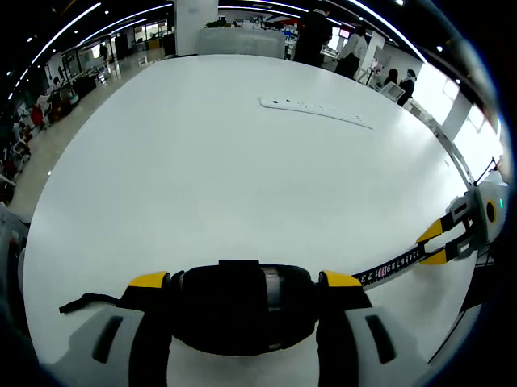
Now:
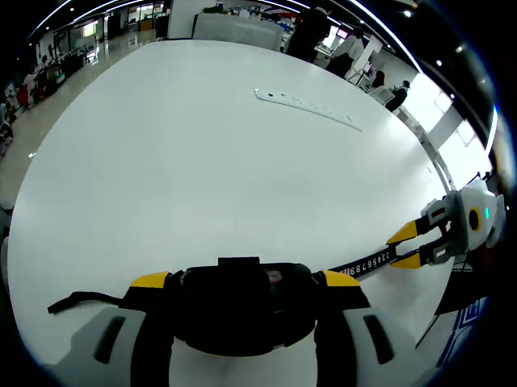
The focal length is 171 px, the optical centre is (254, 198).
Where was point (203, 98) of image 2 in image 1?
[210, 111]
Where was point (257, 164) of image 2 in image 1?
[264, 170]
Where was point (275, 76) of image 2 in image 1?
[281, 84]
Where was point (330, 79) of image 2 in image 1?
[339, 81]
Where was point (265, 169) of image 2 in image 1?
[272, 175]
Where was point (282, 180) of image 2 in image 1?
[290, 185]
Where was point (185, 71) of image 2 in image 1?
[192, 86]
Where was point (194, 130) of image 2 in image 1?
[201, 142]
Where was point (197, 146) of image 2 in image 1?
[205, 157]
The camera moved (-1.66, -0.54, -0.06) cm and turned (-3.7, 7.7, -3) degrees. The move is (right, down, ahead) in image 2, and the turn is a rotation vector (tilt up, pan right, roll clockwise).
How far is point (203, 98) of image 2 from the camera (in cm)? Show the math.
Match in image 1: (210, 111)
Lens distortion: too large to triangulate
Depth ≈ 24.1 cm
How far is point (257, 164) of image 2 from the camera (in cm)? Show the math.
Match in image 1: (264, 170)
Lens distortion: small
Corrected for the turn = (264, 170) rotated by (3.7, -7.7, 3) degrees = (243, 158)
Shift in x = 243 - 257 = -14 px
Pixels from centre = 243 - 254 = -11 px
Depth = (focal length * move right - pixels from centre * move ahead) / shift = (171 * (-1.66) - (-11) * (-0.06)) / (-14) = (-283.86 - 0.66) / (-14) = -284.52 / (-14) = 20.3 cm
